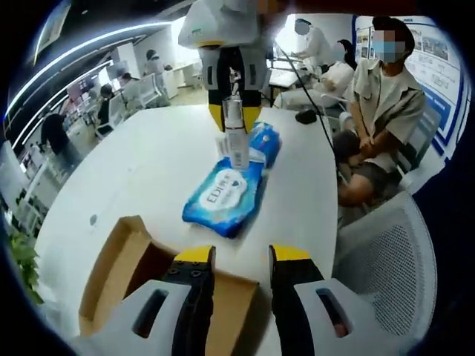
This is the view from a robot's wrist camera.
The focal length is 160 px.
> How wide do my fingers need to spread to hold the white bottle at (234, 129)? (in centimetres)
Best guess: 2.8 cm.
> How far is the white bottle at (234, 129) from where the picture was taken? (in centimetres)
It's roughly 21.1 cm from the lens.
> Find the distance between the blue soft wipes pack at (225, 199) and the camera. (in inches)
The camera is 11.2 in from the blue soft wipes pack at (225, 199).
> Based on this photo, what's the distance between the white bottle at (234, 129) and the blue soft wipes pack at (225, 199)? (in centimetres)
It comes to 13.3 cm.
